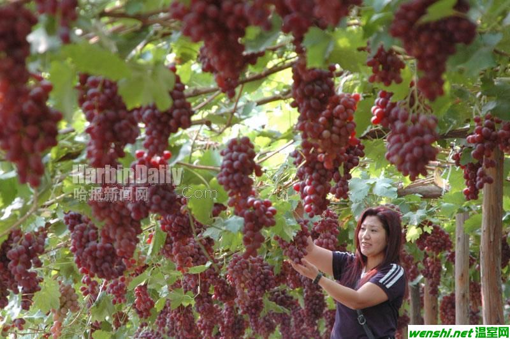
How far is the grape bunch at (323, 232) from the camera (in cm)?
983.6
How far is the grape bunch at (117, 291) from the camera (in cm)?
982.0
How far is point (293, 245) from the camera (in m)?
8.539
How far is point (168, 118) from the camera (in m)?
4.312
